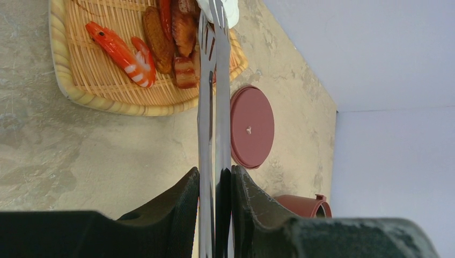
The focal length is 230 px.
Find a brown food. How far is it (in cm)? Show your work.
Position in the image: (161, 45)
Opposite edges: (147, 44), (166, 37)
Size in pixels = √((166 - 147)² + (44 - 37)²) = 20 px
True size ≈ 2.1 cm
Distance = focal length · true size / size in pixels = 230 · 2.1 / 20 = 24.1 cm
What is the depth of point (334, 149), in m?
0.90
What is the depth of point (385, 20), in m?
0.45
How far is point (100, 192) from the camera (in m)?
0.21
